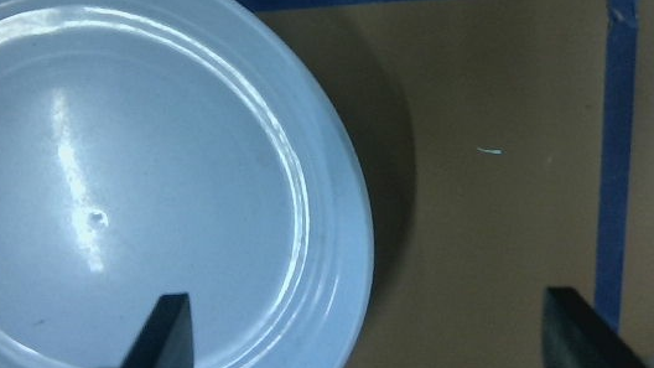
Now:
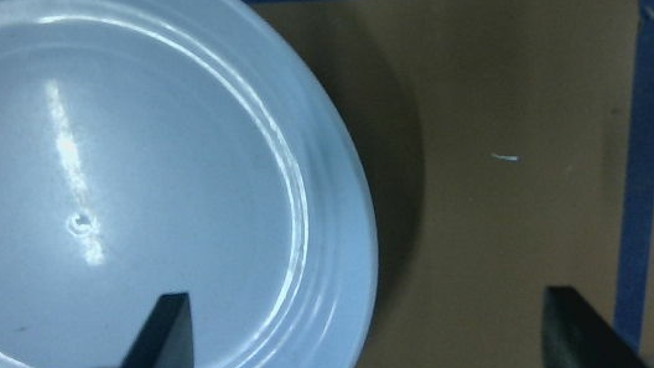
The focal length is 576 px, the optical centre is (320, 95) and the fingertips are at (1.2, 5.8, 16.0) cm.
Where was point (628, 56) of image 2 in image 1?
[599, 55]
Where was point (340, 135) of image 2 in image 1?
[338, 133]
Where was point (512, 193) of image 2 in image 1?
[497, 185]
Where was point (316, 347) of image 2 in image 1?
[317, 332]
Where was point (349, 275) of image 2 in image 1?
[347, 263]
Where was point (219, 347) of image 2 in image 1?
[227, 335]
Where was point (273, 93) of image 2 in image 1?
[275, 94]
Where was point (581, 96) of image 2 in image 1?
[558, 92]
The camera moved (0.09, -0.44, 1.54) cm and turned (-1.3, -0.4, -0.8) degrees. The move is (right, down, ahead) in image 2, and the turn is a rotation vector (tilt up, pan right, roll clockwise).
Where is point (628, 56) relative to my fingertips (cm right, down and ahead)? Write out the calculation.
Same point in image 1: (599, 55)
Lens distortion: small
Without the rotation = (599, 55) rotated by (1.3, 0.4, 0.8) degrees = (605, 46)
Shift in x = 605 - 628 = -23 px
Pixels from centre = 605 - 320 = 285 px
Depth = (focal length * move right - pixels from centre * move ahead) / shift = (576 * 0.09 - 285 * 1.54) / (-23) = (51.84 - 438.9) / (-23) = -387.06 / (-23) = 16.8 cm
Right of the camera = (x - centre x) * depth / focal length = (628 - 320) * 16.8 / 576 = 9.0 cm
Down from the camera = (y - centre y) * depth / focal length = (56 - 95) * 16.8 / 576 = -1.1 cm
From the fingertips = (right, down, depth) - fingertips = (9.0, -1.1, 16.8) - (1.2, 5.8, 16.0) = (7.8, -6.9, 0.8) cm
If I closed now, would that point be between the fingertips? no
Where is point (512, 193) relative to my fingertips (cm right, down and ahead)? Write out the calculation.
Same point in image 1: (497, 185)
Lens distortion: small
Without the rotation = (497, 185) rotated by (1.3, 0.4, 0.8) degrees = (500, 174)
Shift in y = 174 - 193 = -19 px
Pixels from centre = 174 - 95 = 79 px
Depth = (focal length * move down - pixels from centre * move ahead) / shift = (576 * (-0.44) - 79 * 1.54) / (-19) = (-253.44 - 121.66) / (-19) = -375.1 / (-19) = 19.7 cm
Right of the camera = (x - centre x) * depth / focal length = (512 - 320) * 19.7 / 576 = 6.6 cm
Down from the camera = (y - centre y) * depth / focal length = (193 - 95) * 19.7 / 576 = 3.4 cm
From the fingertips = (right, down, depth) - fingertips = (6.6, 3.4, 19.7) - (1.2, 5.8, 16.0) = (5.4, -2.4, 3.7) cm
If I closed now, would that point be between the fingertips? no
